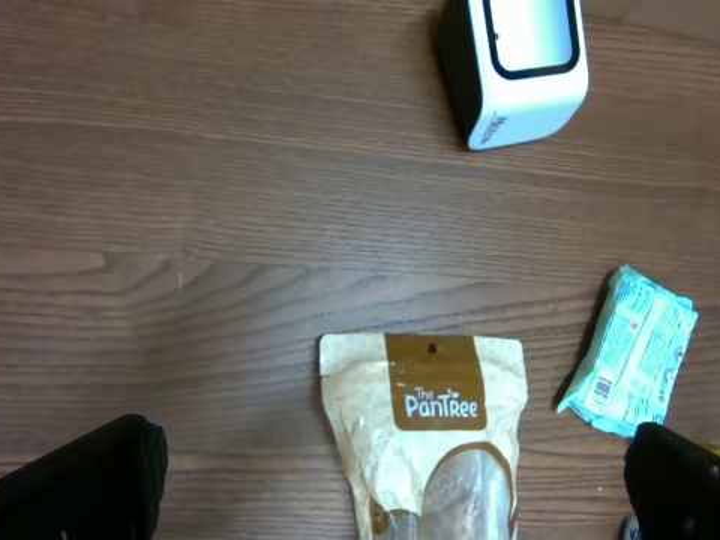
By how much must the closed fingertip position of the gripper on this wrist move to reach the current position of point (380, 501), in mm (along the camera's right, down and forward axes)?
(7, 100, 186)

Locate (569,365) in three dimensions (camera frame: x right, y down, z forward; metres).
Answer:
(0.163, 0.074, 0.368)

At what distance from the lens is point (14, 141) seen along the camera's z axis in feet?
1.083

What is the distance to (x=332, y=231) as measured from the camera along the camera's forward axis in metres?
0.355

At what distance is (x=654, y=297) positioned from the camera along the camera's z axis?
360 mm

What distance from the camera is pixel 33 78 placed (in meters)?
0.340

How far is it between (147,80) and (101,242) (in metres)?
0.120

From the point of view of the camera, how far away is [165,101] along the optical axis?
1.157 feet

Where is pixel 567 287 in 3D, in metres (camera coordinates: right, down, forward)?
(0.167, 0.014, 0.380)

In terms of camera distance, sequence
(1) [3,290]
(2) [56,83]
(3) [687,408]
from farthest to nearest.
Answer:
1. (3) [687,408]
2. (2) [56,83]
3. (1) [3,290]

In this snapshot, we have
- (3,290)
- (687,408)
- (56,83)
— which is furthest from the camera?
(687,408)

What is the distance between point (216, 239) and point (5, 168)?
0.453 ft

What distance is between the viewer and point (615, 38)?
1.429 ft

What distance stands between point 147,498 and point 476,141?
0.333 meters

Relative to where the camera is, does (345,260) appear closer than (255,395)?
No

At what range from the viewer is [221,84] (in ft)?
1.186

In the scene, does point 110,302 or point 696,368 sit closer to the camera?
point 110,302

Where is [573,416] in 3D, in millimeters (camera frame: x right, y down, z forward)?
(163, 112, 361)

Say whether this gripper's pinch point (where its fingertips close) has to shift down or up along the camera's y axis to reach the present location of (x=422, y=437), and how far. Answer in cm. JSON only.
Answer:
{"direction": "down", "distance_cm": 7.0}

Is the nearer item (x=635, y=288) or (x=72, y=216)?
(x=72, y=216)

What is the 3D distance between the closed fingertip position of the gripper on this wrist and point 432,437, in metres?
0.224

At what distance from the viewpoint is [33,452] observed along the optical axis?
29.9 centimetres

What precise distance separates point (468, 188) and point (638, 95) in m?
0.200

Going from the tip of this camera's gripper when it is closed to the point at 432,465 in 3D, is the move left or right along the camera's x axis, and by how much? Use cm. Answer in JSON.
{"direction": "right", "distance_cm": 4.0}

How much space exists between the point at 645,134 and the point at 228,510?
451 mm

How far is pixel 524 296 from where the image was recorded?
0.372 m

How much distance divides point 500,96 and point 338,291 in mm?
176
